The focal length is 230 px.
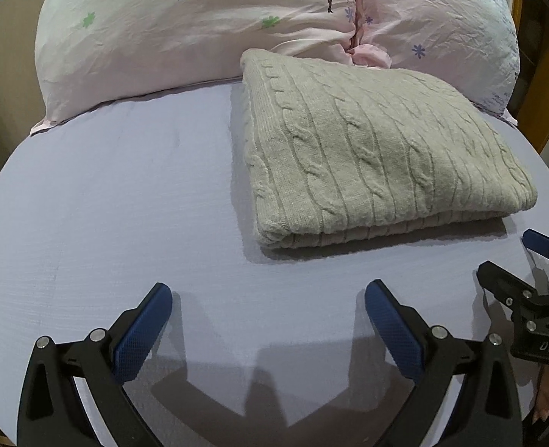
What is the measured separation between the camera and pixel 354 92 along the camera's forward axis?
4.64 inches

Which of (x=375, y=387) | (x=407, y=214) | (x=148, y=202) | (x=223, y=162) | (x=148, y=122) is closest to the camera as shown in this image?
(x=375, y=387)

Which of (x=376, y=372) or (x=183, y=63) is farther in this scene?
(x=183, y=63)

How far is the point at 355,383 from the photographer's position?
3.23 inches

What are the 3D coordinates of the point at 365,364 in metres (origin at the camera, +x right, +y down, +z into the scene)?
(0.042, 0.064, 0.087)

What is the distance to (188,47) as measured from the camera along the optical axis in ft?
0.673

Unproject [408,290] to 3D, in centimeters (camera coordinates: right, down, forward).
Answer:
(7.1, 3.6, 10.6)

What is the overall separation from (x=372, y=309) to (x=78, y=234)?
0.597 feet

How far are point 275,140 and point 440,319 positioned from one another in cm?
12.8

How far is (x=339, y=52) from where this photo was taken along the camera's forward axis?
24.8 centimetres

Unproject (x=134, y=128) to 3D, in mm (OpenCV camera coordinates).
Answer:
(-139, -94, 189)

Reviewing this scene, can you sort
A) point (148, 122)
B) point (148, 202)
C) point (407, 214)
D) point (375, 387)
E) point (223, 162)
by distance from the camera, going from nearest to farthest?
1. point (375, 387)
2. point (407, 214)
3. point (148, 202)
4. point (223, 162)
5. point (148, 122)

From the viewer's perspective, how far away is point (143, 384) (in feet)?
0.253

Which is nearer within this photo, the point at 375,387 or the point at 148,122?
the point at 375,387

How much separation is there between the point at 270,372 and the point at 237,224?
79 millimetres

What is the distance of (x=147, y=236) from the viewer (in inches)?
4.82

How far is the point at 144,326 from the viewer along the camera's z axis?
0.075 m

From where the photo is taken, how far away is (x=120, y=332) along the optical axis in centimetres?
6.3

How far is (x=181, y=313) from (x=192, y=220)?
0.054 m

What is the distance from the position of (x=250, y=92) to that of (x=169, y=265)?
0.115 m

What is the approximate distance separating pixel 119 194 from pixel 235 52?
0.215 m

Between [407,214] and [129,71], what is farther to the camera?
[129,71]

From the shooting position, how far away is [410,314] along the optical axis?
0.245ft
